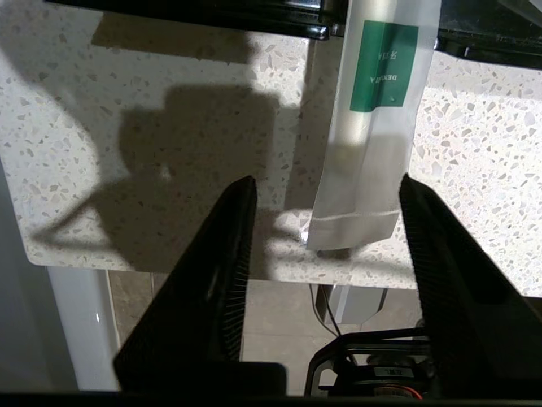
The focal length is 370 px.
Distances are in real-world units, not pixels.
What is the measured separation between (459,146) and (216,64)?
12.8 cm

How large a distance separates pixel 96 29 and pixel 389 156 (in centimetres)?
13.5

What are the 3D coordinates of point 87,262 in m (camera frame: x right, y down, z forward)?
(-0.106, 0.034, 0.220)

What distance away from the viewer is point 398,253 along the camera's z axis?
21.4 centimetres

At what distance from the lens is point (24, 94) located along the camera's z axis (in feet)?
0.58

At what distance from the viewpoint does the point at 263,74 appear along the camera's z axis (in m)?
0.17

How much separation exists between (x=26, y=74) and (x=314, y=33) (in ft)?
0.44

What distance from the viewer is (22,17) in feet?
0.53

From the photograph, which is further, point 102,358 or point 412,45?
point 102,358

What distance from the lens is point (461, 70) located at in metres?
0.17

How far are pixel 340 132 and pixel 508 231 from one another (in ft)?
0.47

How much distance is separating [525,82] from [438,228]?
121 millimetres

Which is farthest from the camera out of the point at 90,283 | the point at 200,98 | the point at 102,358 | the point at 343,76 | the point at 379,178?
the point at 102,358

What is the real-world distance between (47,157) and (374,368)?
1.092 ft

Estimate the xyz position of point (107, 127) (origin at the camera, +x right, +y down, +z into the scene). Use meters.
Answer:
(-0.078, -0.036, 0.182)

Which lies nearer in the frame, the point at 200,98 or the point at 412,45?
the point at 412,45

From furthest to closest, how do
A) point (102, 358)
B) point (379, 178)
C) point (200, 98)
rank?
1. point (102, 358)
2. point (200, 98)
3. point (379, 178)

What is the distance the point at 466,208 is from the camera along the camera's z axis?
0.20 metres

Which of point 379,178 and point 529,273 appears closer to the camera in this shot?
point 379,178

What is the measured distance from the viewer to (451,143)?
183mm

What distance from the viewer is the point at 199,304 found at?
3.18 inches

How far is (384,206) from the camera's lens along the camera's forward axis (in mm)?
153

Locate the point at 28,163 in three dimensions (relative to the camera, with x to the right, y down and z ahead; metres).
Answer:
(-0.121, -0.020, 0.192)
